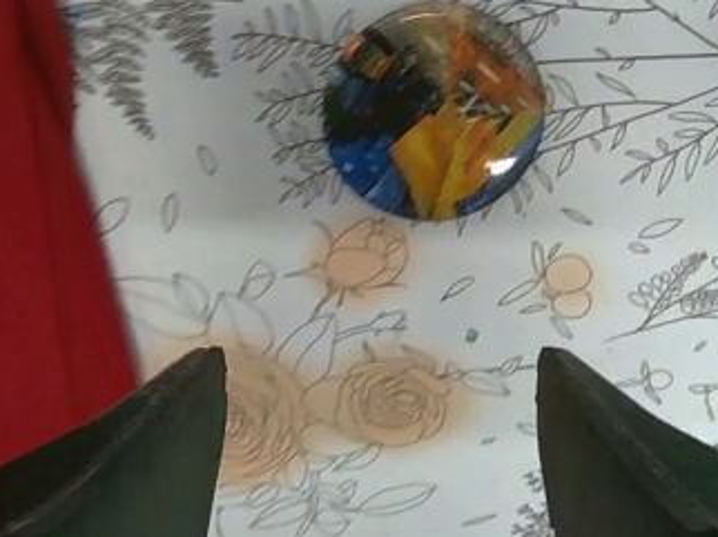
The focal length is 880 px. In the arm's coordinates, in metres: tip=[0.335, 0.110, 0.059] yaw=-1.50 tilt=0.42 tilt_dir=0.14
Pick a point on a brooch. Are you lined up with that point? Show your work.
Brooch: at (435, 110)
Going straight down, the gripper lands at: (388, 251)
Offset right in the picture ≈ 0.009 m
Offset up in the picture ≈ 0.033 m
Picture right, in the arm's axes = (cos(yaw), sin(yaw)) = (cos(-1.50), sin(-1.50)) = (0.071, -0.997)
Picture up, in the arm's axes = (-sin(yaw), cos(yaw)) = (0.997, 0.071)
Move = offset right · picture right + offset up · picture up = 0.009 · (0.071, -0.997) + 0.033 · (0.997, 0.071) = (0.034, -0.007) m
Goal = tip + move = (0.335, 0.110) + (0.034, -0.007) = (0.369, 0.103) m
Length of the move = √(0.034² + (-0.007)²) = 0.035 m
Lined up (within 0.02 m)? 0.035 ≥ 0.02, so no
